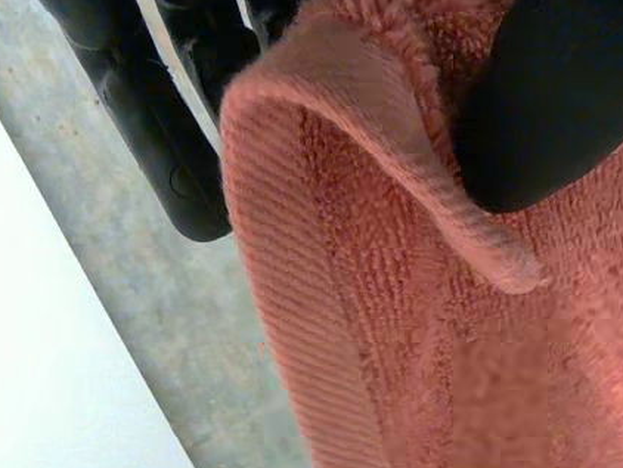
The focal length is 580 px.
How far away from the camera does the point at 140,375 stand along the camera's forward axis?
74.3 cm

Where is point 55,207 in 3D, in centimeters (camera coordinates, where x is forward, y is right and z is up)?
(72.0, -30.5, 3.2)

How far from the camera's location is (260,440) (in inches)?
29.53

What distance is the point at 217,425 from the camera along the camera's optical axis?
0.750m

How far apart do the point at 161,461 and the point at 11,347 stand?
22.7cm

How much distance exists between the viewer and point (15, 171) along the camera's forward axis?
27.51 inches

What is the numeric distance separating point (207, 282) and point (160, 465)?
0.751ft

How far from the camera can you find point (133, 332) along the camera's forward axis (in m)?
0.737

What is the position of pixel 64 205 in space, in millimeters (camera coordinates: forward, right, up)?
(719, -295, 34)

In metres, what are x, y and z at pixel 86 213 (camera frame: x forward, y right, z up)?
(0.719, -0.269, 0.025)

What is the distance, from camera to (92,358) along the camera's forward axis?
0.694 m

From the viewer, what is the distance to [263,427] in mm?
747

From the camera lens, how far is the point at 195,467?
761mm

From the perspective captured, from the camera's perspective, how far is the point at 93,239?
0.723 metres
